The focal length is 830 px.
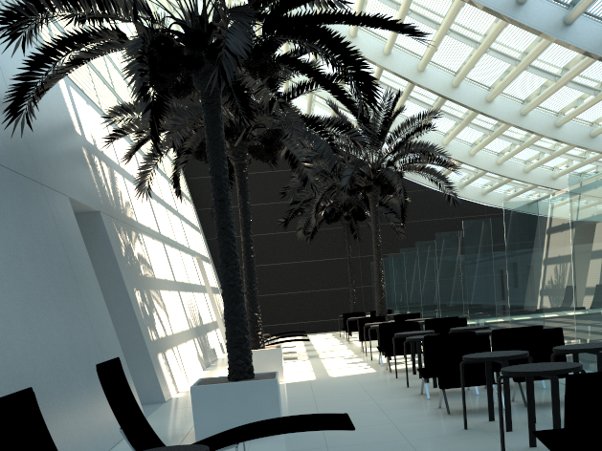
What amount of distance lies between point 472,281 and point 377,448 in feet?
25.2

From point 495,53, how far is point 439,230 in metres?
15.9

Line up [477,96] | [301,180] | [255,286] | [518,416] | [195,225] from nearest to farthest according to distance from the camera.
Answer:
1. [518,416]
2. [255,286]
3. [301,180]
4. [477,96]
5. [195,225]

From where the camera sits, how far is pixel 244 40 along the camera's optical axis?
858 centimetres

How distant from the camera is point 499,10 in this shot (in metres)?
16.4

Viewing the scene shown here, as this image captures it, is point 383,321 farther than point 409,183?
No

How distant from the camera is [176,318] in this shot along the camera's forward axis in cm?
1836

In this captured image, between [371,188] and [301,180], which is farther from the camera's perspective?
[371,188]

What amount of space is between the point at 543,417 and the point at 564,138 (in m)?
14.8

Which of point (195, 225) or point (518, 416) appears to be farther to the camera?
point (195, 225)

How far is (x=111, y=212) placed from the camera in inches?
589

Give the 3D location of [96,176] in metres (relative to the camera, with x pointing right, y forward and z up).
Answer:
(-3.47, 14.73, 0.79)

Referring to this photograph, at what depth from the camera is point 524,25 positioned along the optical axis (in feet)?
53.8

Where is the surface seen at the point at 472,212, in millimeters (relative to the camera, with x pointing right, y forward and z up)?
(7039, 34983, 500)

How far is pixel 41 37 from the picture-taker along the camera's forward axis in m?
14.3

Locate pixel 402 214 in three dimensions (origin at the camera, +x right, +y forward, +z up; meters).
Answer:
(2.98, 25.04, 0.30)

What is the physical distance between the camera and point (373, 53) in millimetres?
22497

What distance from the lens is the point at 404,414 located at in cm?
1002

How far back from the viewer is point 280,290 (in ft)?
114

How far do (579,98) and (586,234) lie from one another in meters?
12.4

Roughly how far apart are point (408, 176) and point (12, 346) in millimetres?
28127

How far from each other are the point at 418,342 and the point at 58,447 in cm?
761

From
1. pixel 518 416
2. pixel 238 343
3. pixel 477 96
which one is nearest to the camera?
pixel 518 416
